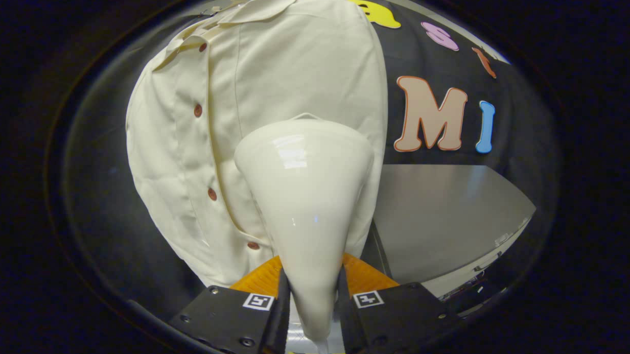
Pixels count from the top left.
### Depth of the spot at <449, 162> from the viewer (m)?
0.479 metres

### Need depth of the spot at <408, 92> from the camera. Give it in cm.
35.8 centimetres

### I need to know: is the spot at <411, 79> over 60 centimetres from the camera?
No

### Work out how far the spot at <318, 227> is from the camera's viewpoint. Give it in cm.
9.6 centimetres

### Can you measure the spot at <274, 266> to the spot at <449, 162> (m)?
0.688 metres

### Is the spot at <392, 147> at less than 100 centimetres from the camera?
Yes

